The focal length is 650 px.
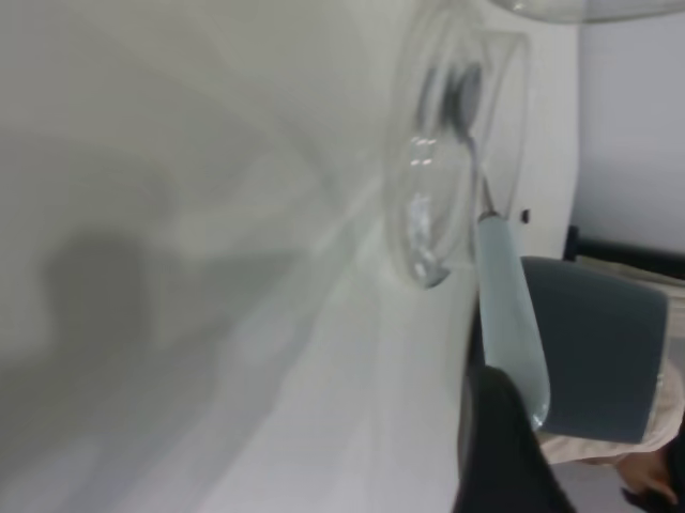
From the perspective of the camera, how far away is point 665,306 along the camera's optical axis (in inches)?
12.66

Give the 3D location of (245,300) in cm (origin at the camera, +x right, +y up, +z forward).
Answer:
(-2.1, -0.7, 12.9)

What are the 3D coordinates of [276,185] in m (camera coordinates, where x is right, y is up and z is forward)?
(-0.015, 0.016, 0.131)

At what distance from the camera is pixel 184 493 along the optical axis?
0.123m

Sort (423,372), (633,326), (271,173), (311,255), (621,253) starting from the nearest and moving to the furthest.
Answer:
(271,173)
(311,255)
(423,372)
(633,326)
(621,253)

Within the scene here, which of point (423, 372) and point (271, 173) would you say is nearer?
point (271, 173)

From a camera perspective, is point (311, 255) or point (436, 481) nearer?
point (311, 255)

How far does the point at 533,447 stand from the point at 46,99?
0.263 ft

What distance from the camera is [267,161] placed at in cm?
12.6

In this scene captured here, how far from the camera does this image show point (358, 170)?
16.5 centimetres

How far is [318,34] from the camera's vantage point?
134mm

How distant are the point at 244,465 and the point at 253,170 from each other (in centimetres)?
6.5

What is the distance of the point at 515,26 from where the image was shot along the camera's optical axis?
320 millimetres

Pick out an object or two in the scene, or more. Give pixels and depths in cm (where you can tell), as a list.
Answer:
- spoon (508,321)
- lid (428,203): 22.5 cm

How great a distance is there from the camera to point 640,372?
30.8 centimetres

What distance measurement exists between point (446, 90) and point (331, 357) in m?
0.102

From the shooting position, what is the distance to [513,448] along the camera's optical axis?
95 millimetres

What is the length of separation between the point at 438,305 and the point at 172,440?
0.541 feet
